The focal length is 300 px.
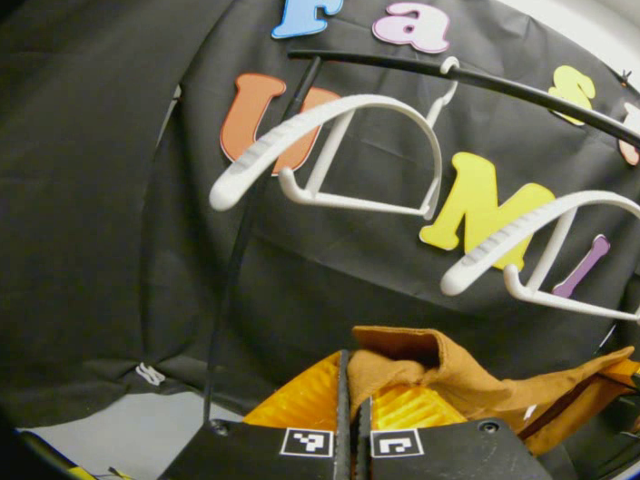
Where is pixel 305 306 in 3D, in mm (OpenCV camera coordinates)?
(-43, 205, 774)

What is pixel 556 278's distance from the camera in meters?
0.663

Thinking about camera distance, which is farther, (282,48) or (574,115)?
(282,48)

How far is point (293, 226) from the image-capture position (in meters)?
0.713

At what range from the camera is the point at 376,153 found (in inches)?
25.73

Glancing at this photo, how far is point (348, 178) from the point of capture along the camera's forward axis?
2.228 ft

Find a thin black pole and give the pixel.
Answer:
(235,257)

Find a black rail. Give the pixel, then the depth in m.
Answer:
(503, 90), 0.181 m

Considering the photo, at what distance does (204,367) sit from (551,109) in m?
1.191

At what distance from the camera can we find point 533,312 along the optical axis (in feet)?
2.231

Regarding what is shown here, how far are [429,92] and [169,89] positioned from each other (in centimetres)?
68.1

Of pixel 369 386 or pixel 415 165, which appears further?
pixel 415 165

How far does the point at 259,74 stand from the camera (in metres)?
0.637

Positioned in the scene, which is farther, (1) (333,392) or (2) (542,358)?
(2) (542,358)

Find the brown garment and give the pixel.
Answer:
[467, 384]

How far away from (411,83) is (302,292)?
680 mm

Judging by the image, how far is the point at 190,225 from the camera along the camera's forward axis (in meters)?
0.769

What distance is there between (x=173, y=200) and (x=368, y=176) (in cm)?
54.0

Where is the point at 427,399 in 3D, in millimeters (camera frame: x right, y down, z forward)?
(37, 69, 88)

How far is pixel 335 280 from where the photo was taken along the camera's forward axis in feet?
2.428
